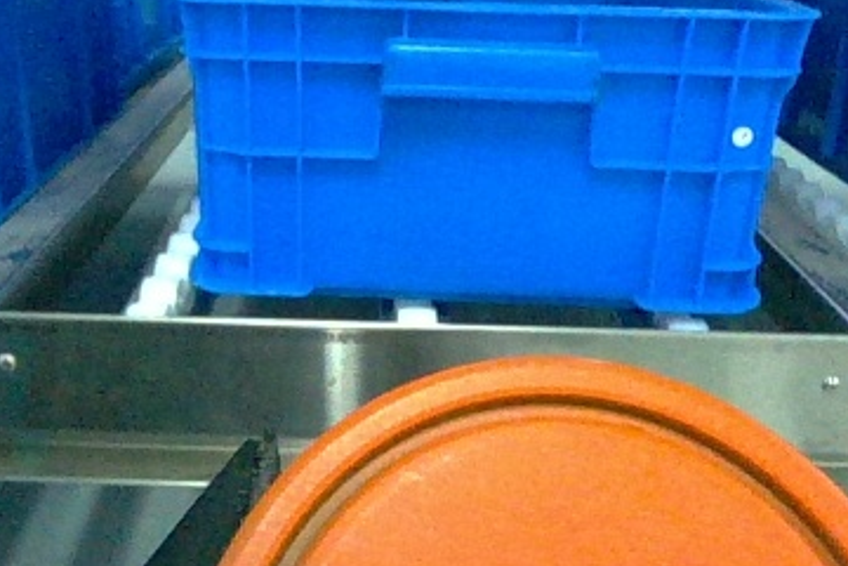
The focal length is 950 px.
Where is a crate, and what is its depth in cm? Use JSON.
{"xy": [436, 119], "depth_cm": 47.6}
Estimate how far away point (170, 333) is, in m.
0.461
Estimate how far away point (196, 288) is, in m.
0.573
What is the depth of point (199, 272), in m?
0.522
